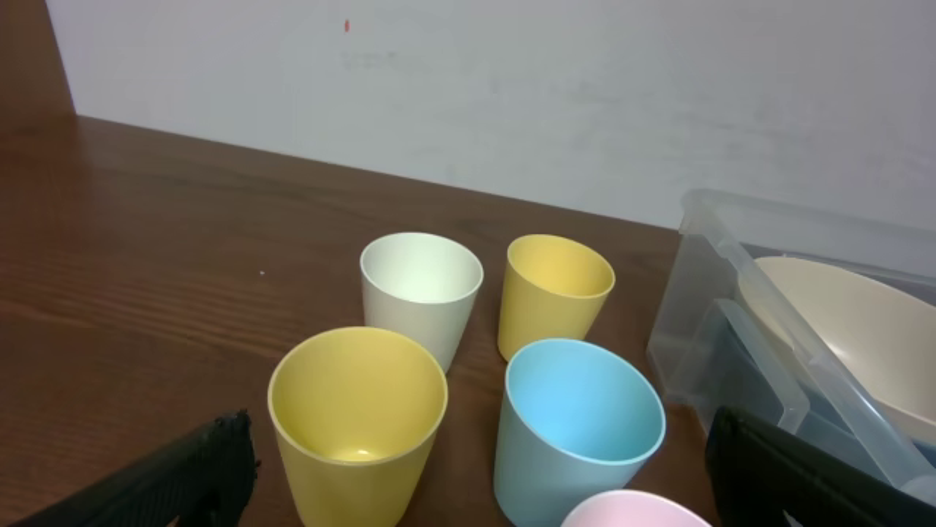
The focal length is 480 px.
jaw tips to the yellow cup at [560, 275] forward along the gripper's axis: 9.7 inches
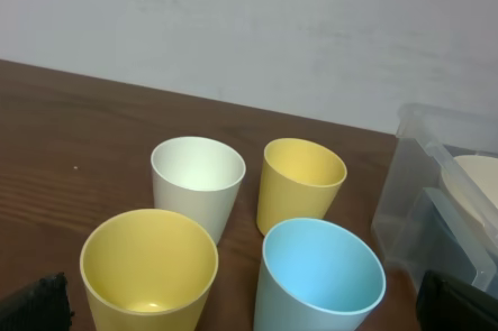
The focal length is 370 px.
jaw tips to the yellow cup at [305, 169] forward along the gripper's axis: 9.7 inches
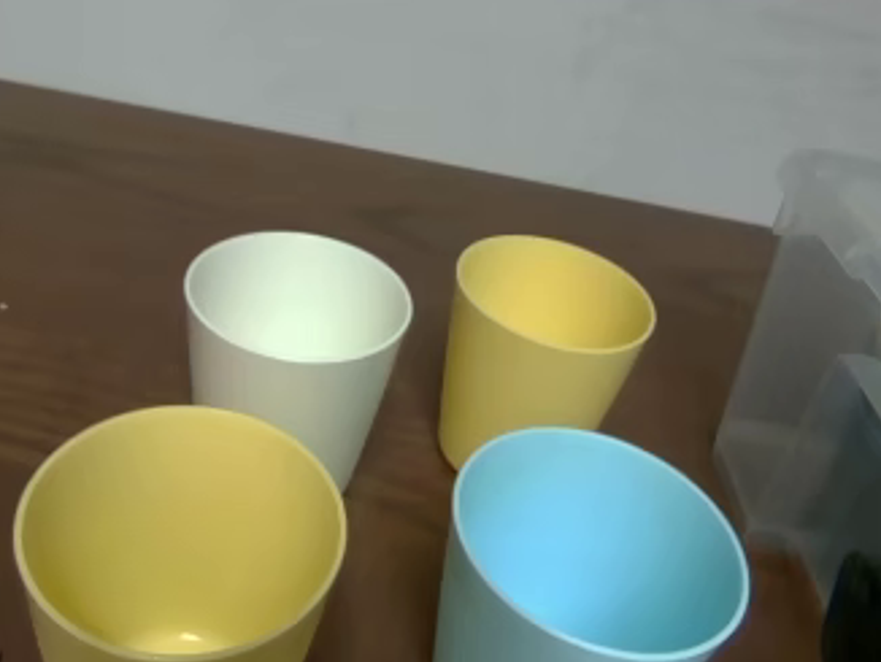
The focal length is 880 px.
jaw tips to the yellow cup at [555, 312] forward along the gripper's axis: 9.7 inches
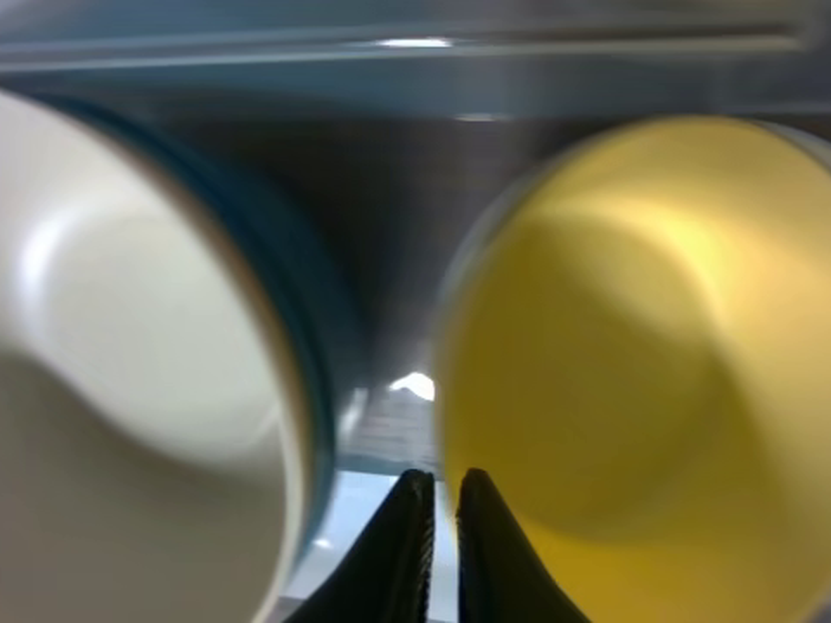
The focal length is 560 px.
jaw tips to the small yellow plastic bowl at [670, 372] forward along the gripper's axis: 3.0 inches
